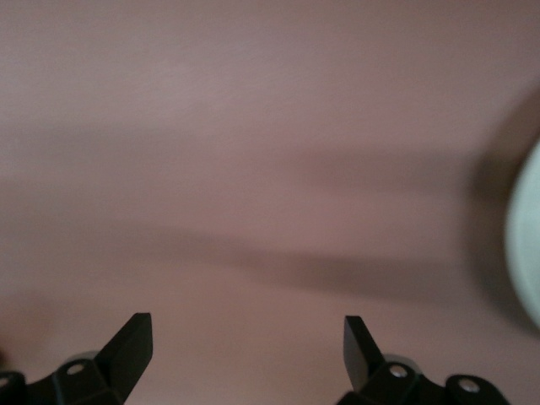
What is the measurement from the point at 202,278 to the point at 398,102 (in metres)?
0.213

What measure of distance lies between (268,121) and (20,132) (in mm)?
223

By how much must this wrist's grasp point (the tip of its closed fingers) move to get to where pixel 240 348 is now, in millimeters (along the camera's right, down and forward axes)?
(-18, 74, 136)

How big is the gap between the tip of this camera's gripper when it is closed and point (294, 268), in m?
0.112

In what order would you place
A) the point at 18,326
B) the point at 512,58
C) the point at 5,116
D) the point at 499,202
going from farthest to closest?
1. the point at 18,326
2. the point at 5,116
3. the point at 499,202
4. the point at 512,58

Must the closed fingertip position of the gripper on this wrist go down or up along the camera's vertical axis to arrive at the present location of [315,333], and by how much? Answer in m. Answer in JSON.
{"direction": "down", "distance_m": 0.053}

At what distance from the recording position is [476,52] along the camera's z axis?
214 mm

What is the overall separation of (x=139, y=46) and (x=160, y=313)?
0.231 meters

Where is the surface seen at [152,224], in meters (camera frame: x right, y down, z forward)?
(-0.105, 0.018, 0.285)

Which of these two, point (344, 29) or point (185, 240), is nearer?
point (344, 29)

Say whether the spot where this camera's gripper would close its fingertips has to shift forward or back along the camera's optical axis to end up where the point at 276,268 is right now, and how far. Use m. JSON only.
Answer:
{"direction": "forward", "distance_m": 0.111}

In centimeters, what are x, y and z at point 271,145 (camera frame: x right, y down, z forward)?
(-0.1, -4.5, 25.1)

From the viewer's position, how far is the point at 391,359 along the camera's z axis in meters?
0.273

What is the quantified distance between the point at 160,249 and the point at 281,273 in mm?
109

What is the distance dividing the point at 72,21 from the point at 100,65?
38mm

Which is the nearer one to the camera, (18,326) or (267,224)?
(267,224)

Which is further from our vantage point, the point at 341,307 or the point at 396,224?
the point at 341,307

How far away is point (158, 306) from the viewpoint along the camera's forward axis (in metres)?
0.304

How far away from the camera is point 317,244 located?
0.264 meters

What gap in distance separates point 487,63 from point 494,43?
0.49 inches

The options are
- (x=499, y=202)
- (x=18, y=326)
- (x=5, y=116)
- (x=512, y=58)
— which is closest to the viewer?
(x=512, y=58)

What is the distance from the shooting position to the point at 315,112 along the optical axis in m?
0.240

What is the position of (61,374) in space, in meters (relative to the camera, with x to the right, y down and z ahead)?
(-0.067, 0.054, 0.102)

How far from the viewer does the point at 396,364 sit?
10.7 centimetres

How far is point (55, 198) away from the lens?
0.972 feet

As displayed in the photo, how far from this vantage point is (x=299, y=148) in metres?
0.248

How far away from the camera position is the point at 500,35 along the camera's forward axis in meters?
0.210
